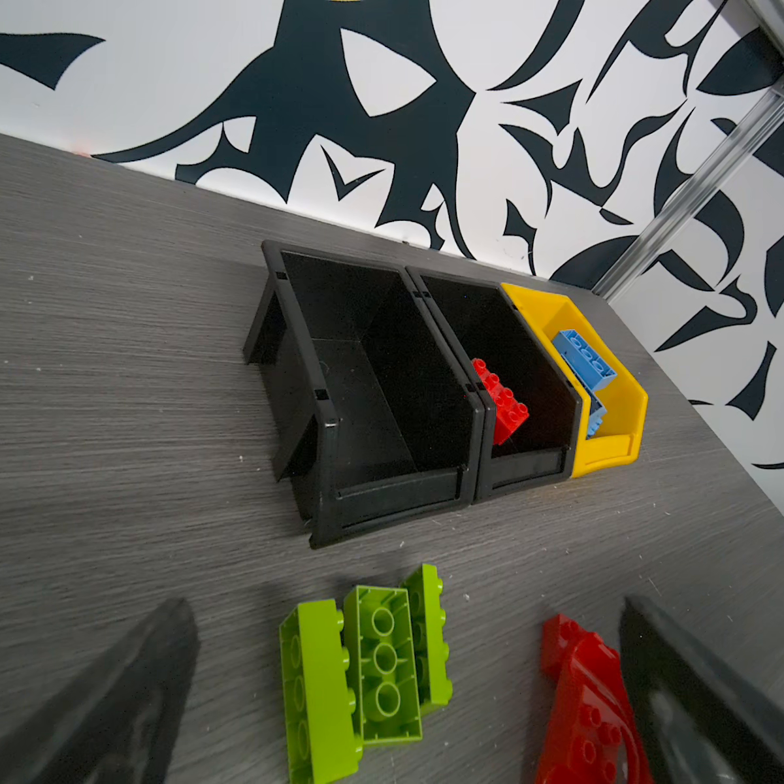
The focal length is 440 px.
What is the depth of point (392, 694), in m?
0.211
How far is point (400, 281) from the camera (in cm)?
35.0
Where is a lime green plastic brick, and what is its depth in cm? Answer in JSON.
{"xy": [375, 622], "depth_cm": 23.6}
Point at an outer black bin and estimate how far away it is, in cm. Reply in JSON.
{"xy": [375, 406], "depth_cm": 36.1}
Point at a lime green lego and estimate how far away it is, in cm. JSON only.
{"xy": [423, 583], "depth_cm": 24.6}
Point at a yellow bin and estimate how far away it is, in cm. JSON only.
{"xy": [550, 311], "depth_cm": 49.5}
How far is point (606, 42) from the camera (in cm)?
56.3
